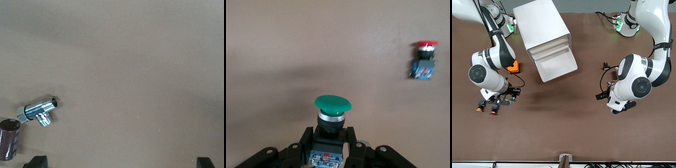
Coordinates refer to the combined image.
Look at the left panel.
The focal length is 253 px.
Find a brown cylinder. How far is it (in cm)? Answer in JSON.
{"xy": [8, 139], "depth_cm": 37.8}
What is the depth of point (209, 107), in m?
0.384
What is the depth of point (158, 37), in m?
0.342
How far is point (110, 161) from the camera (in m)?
0.426
